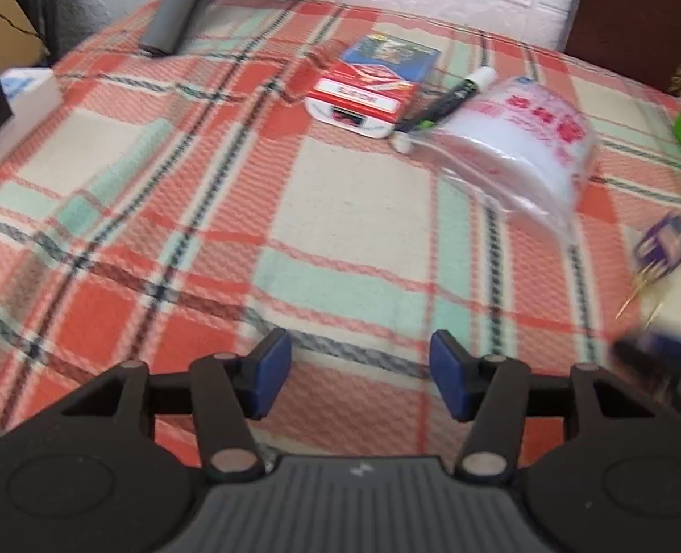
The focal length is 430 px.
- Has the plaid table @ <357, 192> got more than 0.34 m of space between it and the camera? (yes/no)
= No
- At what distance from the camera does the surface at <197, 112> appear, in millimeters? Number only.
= 248
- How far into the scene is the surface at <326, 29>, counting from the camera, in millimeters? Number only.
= 331
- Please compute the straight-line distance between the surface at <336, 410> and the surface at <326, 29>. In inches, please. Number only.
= 12.7
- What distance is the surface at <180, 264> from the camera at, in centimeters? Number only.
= 18.1
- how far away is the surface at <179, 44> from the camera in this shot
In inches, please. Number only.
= 11.8
